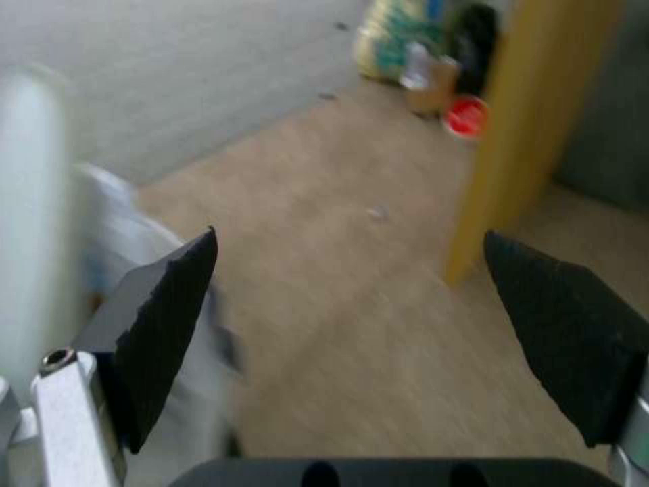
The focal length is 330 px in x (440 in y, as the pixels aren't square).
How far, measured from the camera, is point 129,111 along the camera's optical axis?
3.135ft

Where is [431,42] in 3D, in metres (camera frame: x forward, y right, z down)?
(0.943, 0.307, -0.436)

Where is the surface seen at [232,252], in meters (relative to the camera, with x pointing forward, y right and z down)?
(0.623, -0.178, 0.013)

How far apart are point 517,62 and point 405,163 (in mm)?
414

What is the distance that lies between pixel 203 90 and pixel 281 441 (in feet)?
2.921

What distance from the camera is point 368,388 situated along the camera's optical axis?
0.468 m

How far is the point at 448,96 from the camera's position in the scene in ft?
2.933

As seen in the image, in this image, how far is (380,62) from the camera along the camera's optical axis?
101.7cm

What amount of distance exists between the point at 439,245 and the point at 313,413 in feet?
1.138

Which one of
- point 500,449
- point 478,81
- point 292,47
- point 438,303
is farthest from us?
point 292,47

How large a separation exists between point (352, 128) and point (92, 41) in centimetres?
114.5

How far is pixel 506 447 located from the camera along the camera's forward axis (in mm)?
421

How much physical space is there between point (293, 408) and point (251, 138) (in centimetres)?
57.6

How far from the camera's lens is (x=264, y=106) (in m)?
0.979

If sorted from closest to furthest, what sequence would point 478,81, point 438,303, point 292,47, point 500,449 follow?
point 500,449
point 438,303
point 478,81
point 292,47

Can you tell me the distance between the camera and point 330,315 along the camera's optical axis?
0.540 m

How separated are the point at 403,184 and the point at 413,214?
0.080m

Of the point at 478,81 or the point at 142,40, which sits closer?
the point at 478,81

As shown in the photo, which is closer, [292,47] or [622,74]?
[622,74]

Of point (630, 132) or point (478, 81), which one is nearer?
point (630, 132)

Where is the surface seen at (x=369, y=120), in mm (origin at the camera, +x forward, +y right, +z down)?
(919, 123, -260)

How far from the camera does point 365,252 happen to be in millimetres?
624

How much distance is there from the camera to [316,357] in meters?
0.496
